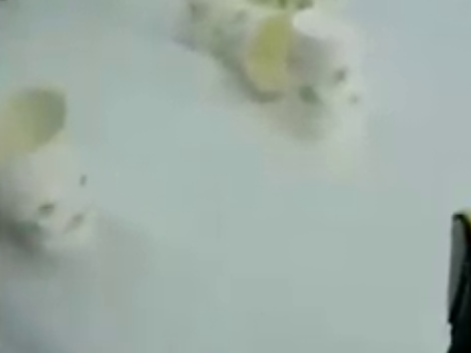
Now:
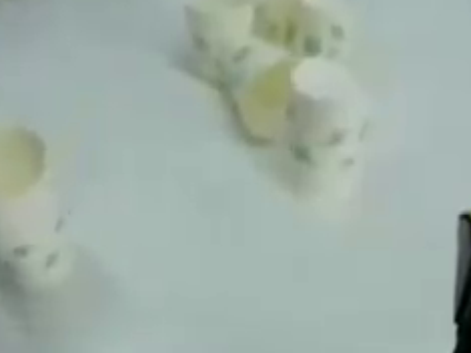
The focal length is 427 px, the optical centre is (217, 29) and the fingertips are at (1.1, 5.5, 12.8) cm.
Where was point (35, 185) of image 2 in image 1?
[56, 138]
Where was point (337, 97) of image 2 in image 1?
[338, 37]
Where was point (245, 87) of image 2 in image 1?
[246, 45]
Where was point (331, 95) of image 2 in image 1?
[333, 35]
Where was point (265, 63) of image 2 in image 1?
[265, 16]
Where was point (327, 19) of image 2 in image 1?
out of view
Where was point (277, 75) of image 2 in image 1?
[277, 27]
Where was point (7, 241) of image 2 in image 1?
[30, 198]
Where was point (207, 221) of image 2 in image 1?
[223, 172]
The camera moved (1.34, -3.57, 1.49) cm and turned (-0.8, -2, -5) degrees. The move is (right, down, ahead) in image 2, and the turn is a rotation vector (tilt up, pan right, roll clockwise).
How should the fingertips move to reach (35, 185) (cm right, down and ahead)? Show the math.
Match in image 1: (56, 138)
Lens distortion: too large to triangulate
Depth ≈ 19.0 cm
Right of the camera ≈ -9.1 cm
Down from the camera ≈ 7.8 cm
From the fingertips = (right, down, depth) - fingertips = (-9.1, 7.8, 19.0) - (1.1, 5.5, 12.8) = (-10.2, 2.3, 6.2) cm
If I closed now, would that point be between the fingertips? no
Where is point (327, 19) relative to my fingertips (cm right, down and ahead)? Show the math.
Match in image 1: out of view, so can't triangulate
Depth ≈ 37.2 cm
Right of the camera ≈ 9.9 cm
Down from the camera ≈ -1.0 cm
From the fingertips = (right, down, depth) - fingertips = (9.9, -1.0, 37.2) - (1.1, 5.5, 12.8) = (8.8, -6.5, 24.4) cm
If I closed now, would that point be between the fingertips? no
